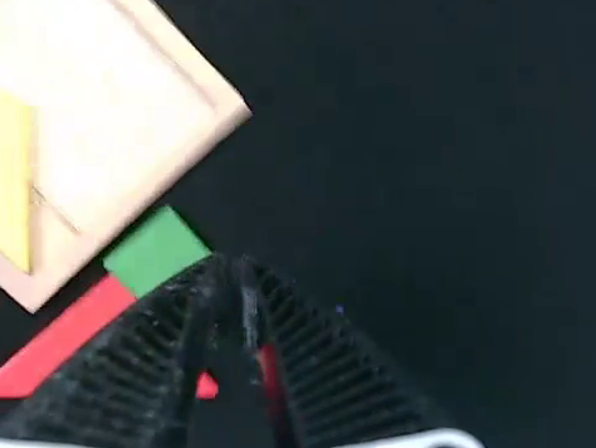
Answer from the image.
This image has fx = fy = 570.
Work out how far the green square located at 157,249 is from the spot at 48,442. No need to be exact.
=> Approximately 16 cm
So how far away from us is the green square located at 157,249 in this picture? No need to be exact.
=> Approximately 23 cm
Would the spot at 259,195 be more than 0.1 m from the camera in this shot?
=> Yes
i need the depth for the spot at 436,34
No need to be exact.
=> Approximately 28 cm
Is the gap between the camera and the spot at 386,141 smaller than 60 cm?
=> Yes
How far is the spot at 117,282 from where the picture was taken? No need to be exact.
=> Approximately 23 cm
